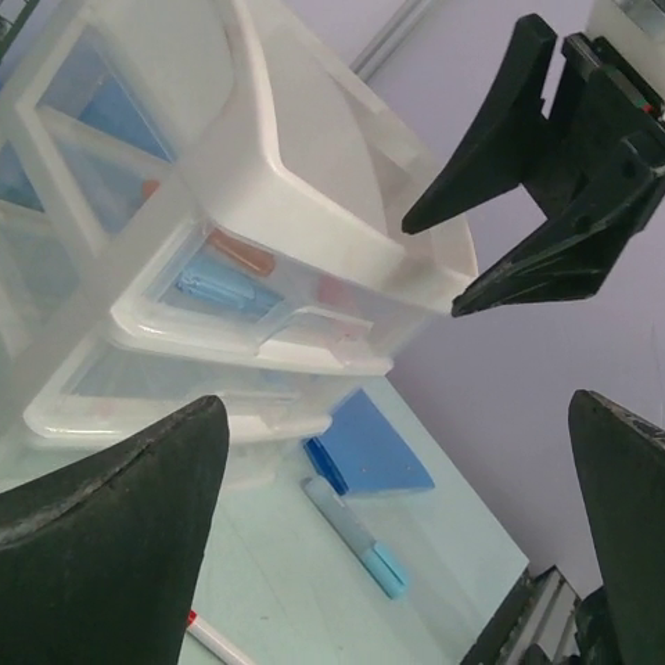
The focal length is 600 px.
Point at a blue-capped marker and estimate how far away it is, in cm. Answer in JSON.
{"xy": [377, 560], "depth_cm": 48.4}
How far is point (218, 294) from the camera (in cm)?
27.8
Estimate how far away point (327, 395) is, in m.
0.42
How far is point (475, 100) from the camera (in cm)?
85.7
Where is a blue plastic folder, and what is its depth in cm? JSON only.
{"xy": [362, 456], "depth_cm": 57.5}
